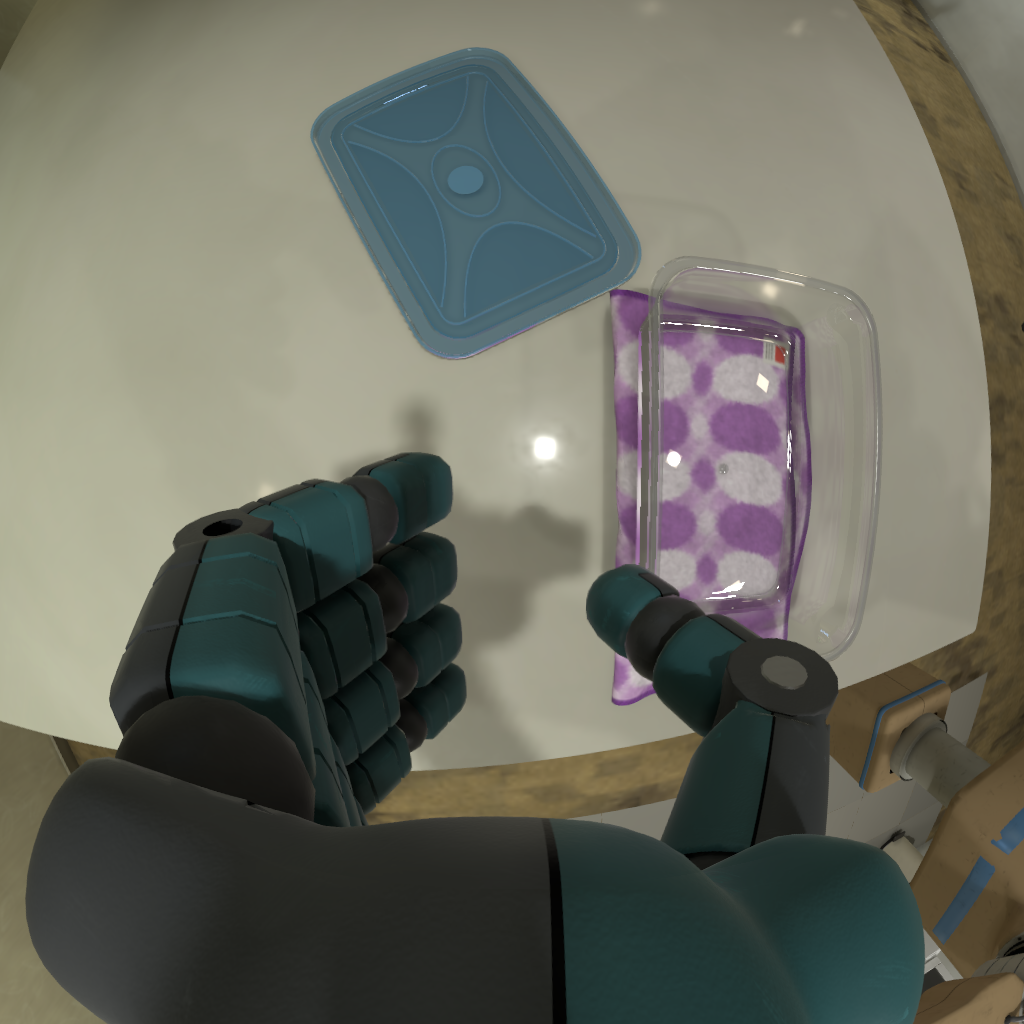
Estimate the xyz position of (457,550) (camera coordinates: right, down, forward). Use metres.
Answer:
(-0.041, 0.029, 0.356)

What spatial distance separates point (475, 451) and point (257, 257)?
0.807 feet

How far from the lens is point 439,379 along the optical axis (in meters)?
0.337

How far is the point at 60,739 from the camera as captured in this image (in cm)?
141.8

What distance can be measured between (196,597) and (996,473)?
2667mm

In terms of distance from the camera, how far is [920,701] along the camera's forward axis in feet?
1.852

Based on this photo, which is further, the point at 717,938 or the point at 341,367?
the point at 341,367

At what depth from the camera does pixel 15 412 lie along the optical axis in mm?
319

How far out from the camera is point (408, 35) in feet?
0.932

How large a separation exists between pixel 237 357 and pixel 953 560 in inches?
29.10

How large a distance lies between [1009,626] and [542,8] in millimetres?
3151

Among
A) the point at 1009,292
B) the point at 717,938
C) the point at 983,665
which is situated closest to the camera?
the point at 717,938

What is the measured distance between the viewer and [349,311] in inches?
12.86

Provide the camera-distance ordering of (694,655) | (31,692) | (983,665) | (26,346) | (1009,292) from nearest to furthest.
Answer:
(694,655) < (26,346) < (31,692) < (1009,292) < (983,665)

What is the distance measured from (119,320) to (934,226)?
852mm

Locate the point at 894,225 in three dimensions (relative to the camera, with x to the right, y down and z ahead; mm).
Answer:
(397, -297, 322)

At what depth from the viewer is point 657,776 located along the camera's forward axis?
1523 millimetres

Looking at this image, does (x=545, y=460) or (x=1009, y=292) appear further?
(x=1009, y=292)

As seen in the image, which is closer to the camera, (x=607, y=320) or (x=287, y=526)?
(x=287, y=526)

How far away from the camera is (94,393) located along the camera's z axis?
32.4 cm

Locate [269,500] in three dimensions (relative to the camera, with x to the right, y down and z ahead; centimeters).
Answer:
(-5.9, -0.3, 10.7)

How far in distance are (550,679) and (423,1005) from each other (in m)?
0.377

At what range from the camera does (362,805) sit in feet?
0.434
